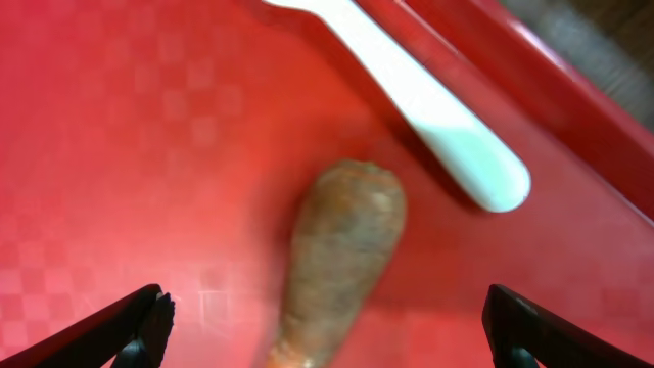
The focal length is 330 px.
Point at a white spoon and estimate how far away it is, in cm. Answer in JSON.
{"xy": [429, 118], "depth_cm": 12.1}
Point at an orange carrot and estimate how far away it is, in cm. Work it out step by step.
Position in the image: (342, 245)
Endpoints: (290, 252), (373, 288)
Apparent span = √((373 − 290)² + (288 − 252)²) = 90 px
Real span ≈ 2.8 cm
Distance = focal length × real span ÷ apparent span = 330 × 2.8 ÷ 90 = 10.3 cm
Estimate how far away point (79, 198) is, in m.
0.145
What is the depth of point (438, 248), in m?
0.131
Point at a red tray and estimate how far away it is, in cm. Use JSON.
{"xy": [124, 153], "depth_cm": 14.1}
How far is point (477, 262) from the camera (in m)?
0.130
